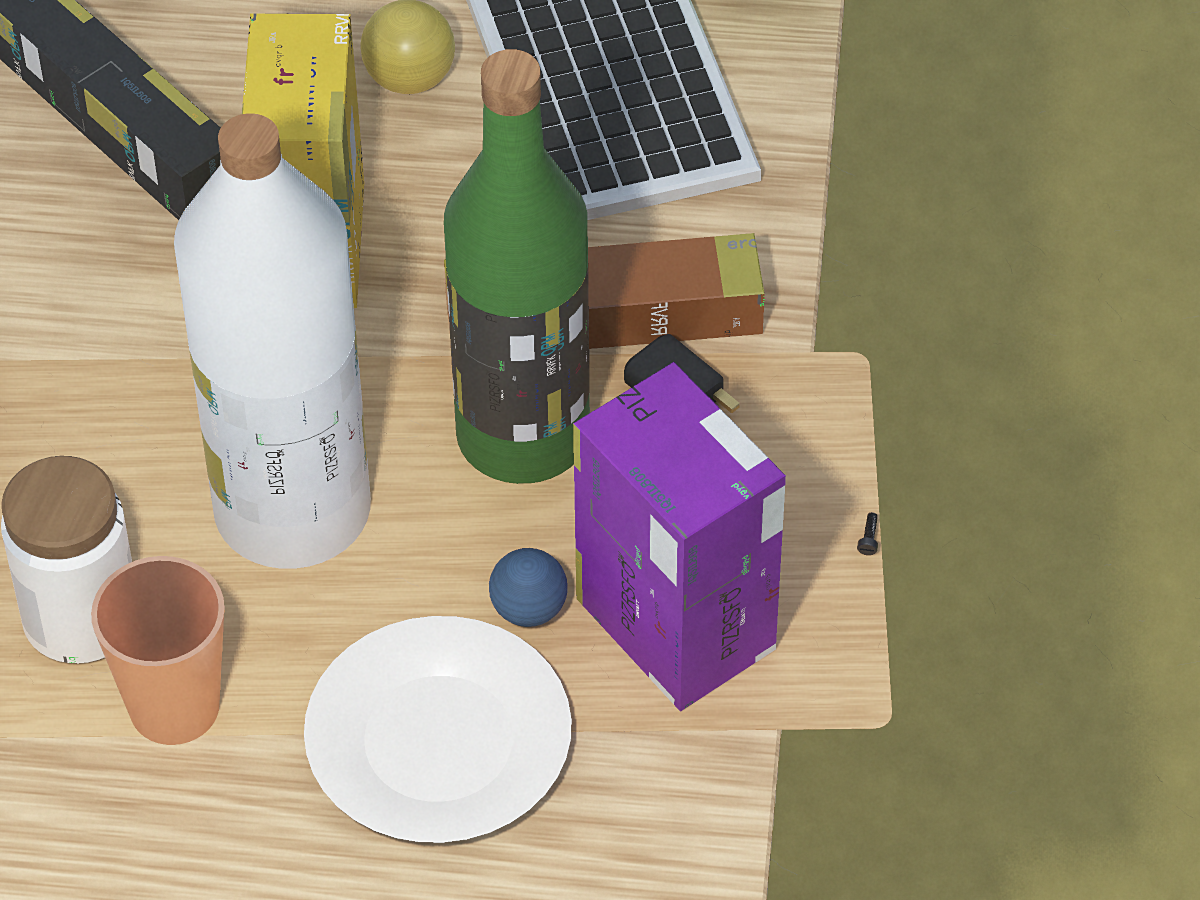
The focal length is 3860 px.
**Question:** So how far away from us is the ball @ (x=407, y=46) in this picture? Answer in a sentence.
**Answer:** The picture puts the ball @ (x=407, y=46) at a depth of 2.29 m.

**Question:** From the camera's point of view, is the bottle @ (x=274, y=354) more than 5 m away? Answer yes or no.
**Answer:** No

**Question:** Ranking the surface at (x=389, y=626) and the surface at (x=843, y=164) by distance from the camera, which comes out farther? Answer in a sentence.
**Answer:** Comparing the surface at (x=389, y=626) with the surface at (x=843, y=164), the object at greater depth is the surface at (x=843, y=164).

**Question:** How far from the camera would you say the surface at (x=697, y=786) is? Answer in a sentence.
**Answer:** The distance between the lens and the surface at (x=697, y=786) is 2.04 m.

